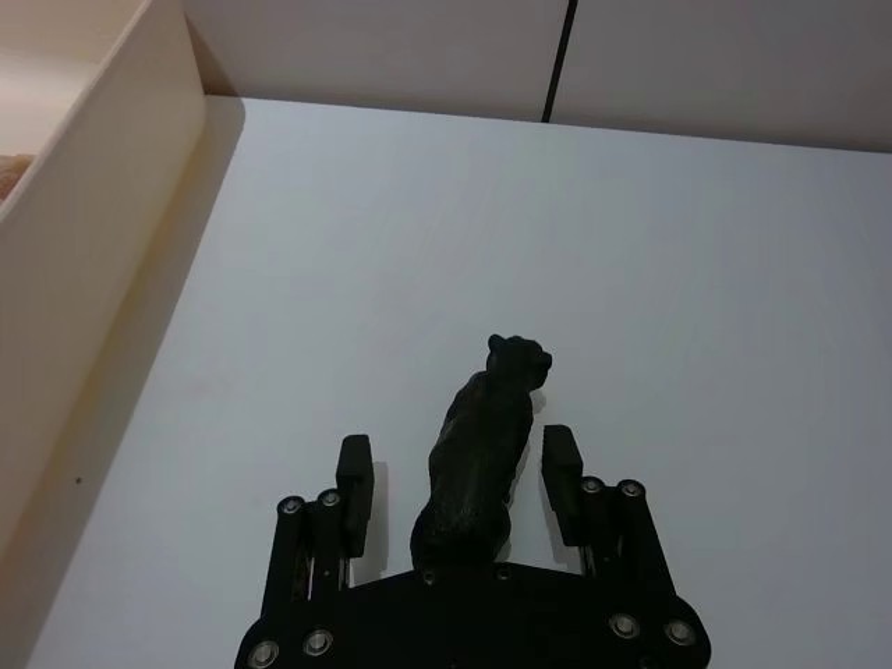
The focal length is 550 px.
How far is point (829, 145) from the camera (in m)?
0.31
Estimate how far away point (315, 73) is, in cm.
30.1
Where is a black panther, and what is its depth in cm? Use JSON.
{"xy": [481, 453], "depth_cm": 15.5}
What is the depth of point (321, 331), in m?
0.23
